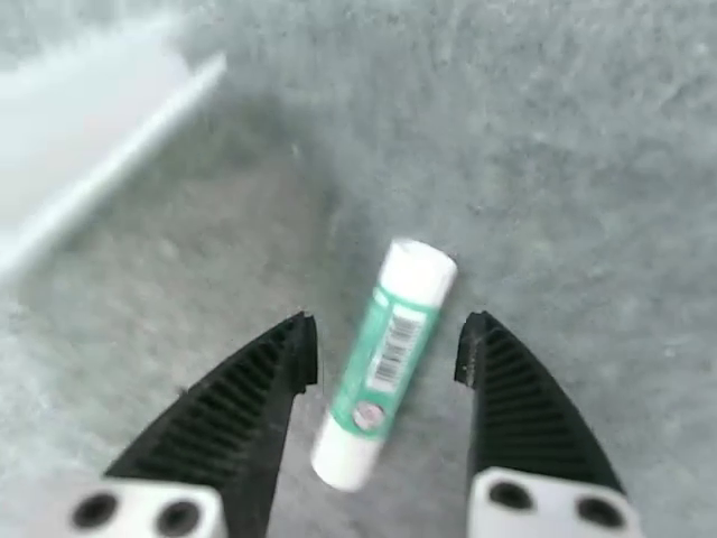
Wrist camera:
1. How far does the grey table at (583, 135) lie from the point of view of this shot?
It's 13.8 cm away.
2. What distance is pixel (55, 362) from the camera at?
Somewhere near 18.6 cm.
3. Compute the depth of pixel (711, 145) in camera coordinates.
The camera is 13.4 cm from pixel (711, 145).
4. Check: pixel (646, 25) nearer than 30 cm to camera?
Yes.
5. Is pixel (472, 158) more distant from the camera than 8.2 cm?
Yes.
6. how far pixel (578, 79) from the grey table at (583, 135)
approx 1.5 cm
